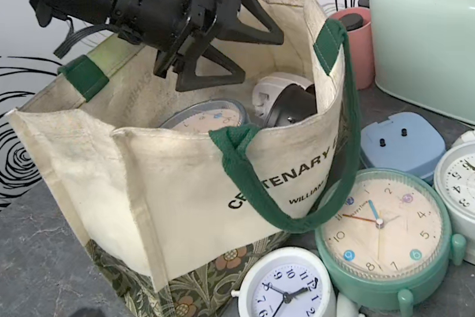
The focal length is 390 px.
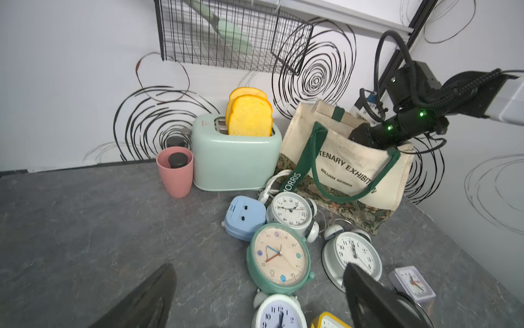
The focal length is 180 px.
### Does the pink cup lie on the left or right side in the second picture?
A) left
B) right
A

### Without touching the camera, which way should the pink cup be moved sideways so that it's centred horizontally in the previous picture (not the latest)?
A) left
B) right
A

